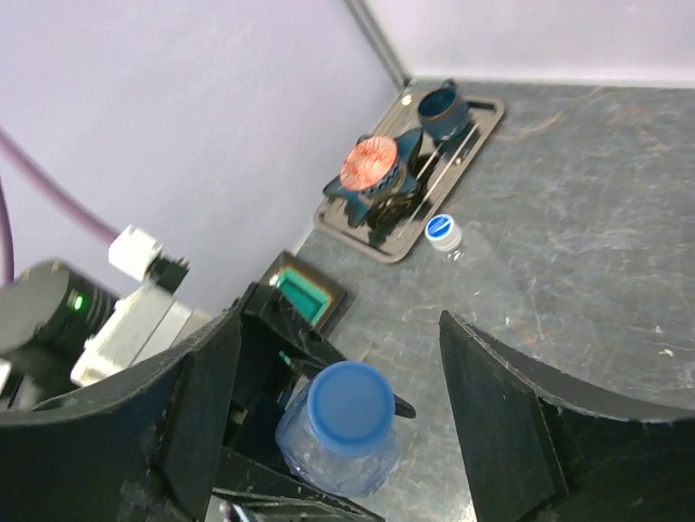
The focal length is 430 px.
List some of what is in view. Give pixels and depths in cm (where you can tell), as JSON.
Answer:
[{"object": "dark tray", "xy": [491, 111], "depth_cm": 73.6}, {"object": "small clear bottle", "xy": [442, 231]}]

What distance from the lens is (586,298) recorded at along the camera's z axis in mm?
507

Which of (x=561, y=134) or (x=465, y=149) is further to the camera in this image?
(x=465, y=149)

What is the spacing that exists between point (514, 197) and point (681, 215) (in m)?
0.203

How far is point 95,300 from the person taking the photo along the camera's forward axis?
237mm

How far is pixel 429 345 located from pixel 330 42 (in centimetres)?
61.1

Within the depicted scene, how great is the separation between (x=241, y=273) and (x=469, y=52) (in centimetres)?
60.7

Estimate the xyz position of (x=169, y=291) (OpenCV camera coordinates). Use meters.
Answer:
(-0.079, 0.014, 0.190)

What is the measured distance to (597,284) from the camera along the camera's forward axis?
508 millimetres

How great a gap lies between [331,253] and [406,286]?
185mm

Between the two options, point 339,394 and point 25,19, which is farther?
point 25,19

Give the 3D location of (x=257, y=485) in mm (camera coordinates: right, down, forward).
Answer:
(-45, 114, 215)

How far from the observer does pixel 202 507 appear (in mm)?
108

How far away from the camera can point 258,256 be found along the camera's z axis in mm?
875

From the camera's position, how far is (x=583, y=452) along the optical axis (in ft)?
0.197

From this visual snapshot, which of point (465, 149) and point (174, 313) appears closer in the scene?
point (174, 313)

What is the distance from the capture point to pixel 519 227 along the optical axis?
60.2 cm

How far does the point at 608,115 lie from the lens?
1.991 feet
